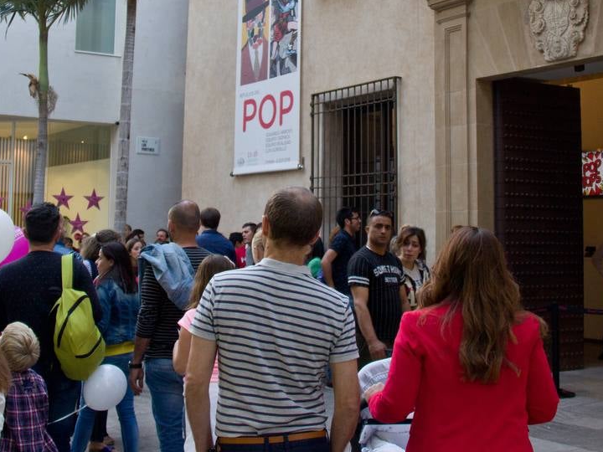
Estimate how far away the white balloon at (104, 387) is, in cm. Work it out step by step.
Edge pixels: (105, 363), (105, 410)
Actual size ≈ 26.2 cm
Size in the image = 410 − 363 = 47 px
Focal length ≈ 910 px
Distance from the camera = focal length × actual size ÷ size in the image = 910 × 26.2 ÷ 47 = 507.3 cm
